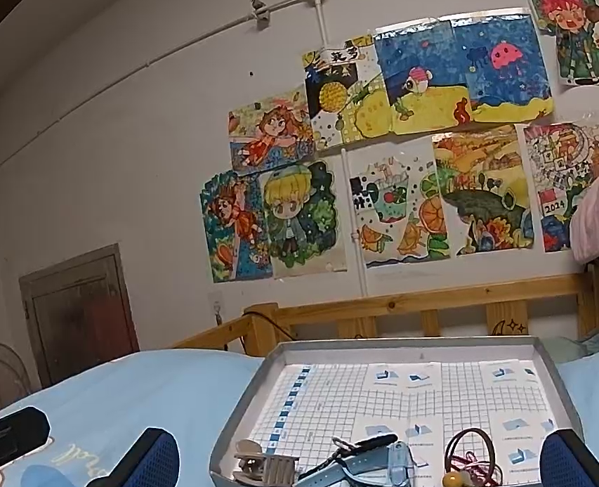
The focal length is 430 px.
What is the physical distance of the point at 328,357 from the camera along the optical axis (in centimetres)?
56.5

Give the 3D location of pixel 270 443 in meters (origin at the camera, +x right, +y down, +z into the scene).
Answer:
(-0.036, 0.210, 0.425)

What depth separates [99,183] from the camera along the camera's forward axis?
1.76m

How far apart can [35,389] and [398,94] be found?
2415mm

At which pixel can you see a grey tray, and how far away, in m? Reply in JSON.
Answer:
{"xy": [240, 418], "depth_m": 0.449}

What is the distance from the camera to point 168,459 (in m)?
0.10

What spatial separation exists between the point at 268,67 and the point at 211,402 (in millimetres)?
1217

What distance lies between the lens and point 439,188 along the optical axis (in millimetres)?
1209

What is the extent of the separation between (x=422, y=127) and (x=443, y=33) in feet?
1.06

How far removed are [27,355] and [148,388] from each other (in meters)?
2.16

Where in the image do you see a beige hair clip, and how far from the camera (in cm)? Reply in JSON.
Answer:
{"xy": [264, 464], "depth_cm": 34.6}

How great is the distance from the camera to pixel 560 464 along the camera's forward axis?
8.0 cm

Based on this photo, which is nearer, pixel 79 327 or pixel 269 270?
pixel 269 270

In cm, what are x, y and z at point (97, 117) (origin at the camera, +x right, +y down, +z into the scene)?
(-92.4, -59.2, 175.8)

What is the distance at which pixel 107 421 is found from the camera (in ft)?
1.49

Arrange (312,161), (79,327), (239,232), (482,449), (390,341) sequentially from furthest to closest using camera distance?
(79,327) > (239,232) > (312,161) > (390,341) > (482,449)

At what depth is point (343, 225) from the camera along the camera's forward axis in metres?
1.33

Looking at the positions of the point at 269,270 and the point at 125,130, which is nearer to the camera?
the point at 269,270

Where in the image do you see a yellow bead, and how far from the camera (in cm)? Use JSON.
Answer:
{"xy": [454, 481], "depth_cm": 30.1}

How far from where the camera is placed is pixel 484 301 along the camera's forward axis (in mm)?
1117

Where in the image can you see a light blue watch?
(385, 464)
